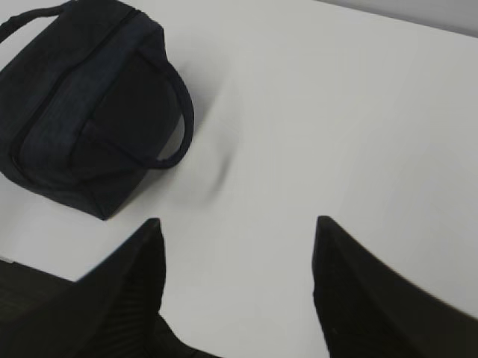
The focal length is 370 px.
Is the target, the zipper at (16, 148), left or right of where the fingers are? left
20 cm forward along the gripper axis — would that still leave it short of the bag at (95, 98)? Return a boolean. True
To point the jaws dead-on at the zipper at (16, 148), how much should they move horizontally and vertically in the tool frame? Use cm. 21.2 to the left and 6.1 down
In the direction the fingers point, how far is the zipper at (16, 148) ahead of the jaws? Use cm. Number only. 24.3
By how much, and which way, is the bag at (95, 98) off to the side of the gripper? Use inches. 5.5 to the left
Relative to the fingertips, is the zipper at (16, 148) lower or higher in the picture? Higher
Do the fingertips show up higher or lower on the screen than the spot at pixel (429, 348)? Higher
